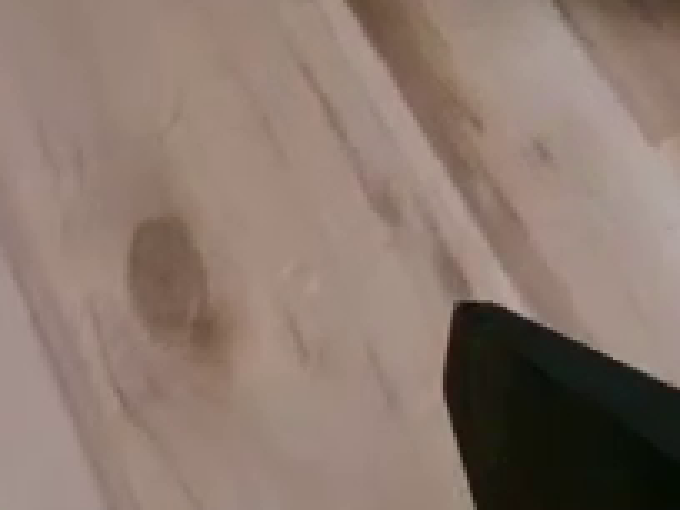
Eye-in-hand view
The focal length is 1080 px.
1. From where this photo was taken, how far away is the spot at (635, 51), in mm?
264 mm
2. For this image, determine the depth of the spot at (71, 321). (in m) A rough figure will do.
0.22 m
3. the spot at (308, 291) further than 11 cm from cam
Yes
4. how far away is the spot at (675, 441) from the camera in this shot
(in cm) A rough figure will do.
8 cm
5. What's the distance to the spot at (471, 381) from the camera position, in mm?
107 mm
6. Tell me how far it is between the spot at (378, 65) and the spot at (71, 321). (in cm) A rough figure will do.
9 cm
